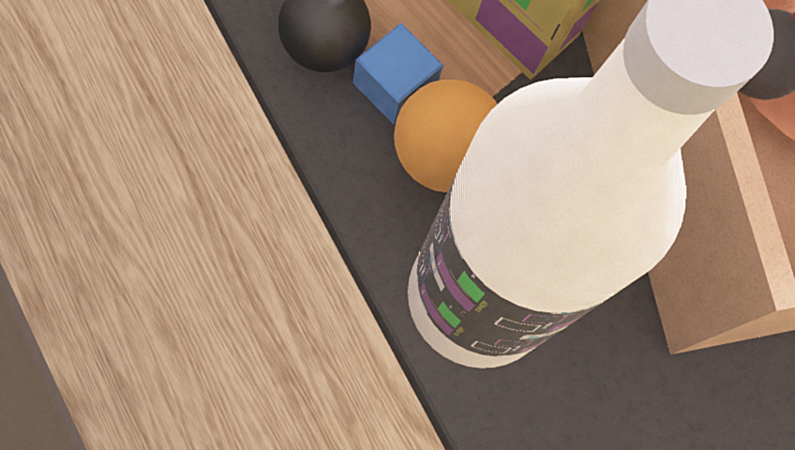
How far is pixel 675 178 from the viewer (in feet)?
1.002

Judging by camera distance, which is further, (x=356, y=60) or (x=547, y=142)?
(x=356, y=60)

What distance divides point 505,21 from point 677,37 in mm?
304

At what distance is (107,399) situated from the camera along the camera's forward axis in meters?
1.376

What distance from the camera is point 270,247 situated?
145.5 centimetres

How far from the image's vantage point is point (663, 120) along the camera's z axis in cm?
24.8

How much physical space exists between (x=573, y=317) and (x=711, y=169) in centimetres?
10.7

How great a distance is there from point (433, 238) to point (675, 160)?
13.9 cm

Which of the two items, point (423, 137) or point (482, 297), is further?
point (423, 137)

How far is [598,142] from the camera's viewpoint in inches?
10.81

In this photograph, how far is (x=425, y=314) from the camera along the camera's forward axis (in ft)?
1.562

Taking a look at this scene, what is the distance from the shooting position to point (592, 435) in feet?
1.653

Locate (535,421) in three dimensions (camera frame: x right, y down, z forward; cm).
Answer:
(6.9, 9.8, 50.3)

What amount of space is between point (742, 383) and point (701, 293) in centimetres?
8.0

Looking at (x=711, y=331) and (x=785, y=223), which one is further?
(x=785, y=223)

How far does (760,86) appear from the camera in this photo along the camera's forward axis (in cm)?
50.3

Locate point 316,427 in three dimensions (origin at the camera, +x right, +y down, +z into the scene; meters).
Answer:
(-0.112, 0.280, 1.392)
